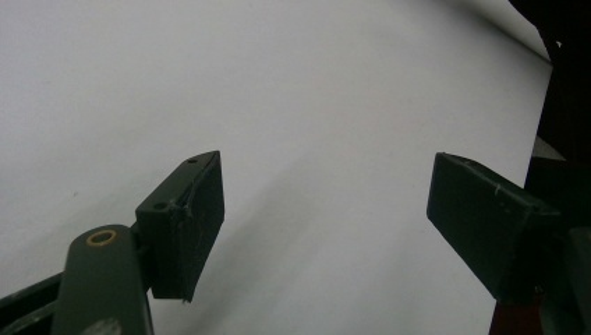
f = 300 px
Estimate depth: the spot at (x=28, y=258). (in inches) A rough figure will do. Return JSON.
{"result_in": 4}
Estimate depth: the spot at (x=414, y=119). (in inches) A rough figure will do. Return JSON.
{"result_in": 9}
Estimate depth: the spot at (x=52, y=268). (in inches) A rough figure will do. Return JSON.
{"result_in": 4}
Estimate depth: the spot at (x=134, y=173). (in inches) A rough figure will do. Return JSON.
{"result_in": 6}
Estimate depth: the spot at (x=254, y=177). (in inches) A rough figure will do. Return JSON.
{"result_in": 6}
Estimate depth: the spot at (x=294, y=282). (in inches) A rough figure will do. Return JSON.
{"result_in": 5}
Depth reading at the spot at (x=310, y=292)? (in inches) A rough figure will do. Return JSON.
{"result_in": 5}
